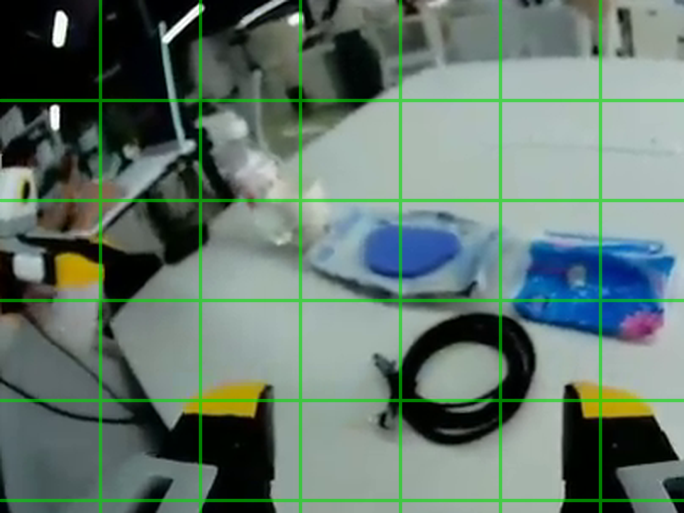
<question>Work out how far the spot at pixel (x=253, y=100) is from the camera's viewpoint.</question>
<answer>around 1.485 meters</answer>
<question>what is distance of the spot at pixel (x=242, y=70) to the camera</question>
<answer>around 4.279 meters</answer>
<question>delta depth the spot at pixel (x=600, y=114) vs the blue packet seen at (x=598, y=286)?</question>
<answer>around 0.220 meters</answer>
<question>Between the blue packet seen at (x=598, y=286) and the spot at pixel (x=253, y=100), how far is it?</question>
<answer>around 1.568 meters</answer>
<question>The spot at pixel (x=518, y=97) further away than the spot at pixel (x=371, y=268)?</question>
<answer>yes</answer>
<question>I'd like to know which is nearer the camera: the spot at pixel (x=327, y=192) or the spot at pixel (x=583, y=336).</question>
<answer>the spot at pixel (x=583, y=336)</answer>
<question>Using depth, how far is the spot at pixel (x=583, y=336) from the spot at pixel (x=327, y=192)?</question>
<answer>around 0.436 meters</answer>
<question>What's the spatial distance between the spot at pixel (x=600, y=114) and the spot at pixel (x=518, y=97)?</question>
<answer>around 0.200 meters</answer>
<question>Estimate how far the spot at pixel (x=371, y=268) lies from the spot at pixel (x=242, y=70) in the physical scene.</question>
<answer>around 4.838 meters</answer>
